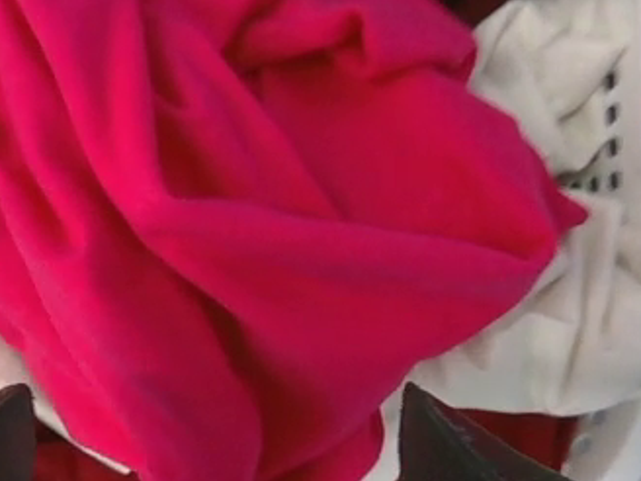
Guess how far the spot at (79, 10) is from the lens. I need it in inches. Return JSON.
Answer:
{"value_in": 7.0}
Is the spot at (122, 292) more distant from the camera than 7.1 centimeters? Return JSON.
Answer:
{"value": true}
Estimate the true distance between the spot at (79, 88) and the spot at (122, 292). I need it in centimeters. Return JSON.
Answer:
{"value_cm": 4.6}
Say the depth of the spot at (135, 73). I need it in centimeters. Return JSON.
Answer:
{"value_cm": 17.5}
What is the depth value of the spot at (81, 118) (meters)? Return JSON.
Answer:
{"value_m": 0.169}
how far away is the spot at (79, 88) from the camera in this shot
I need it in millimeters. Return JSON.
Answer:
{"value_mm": 170}
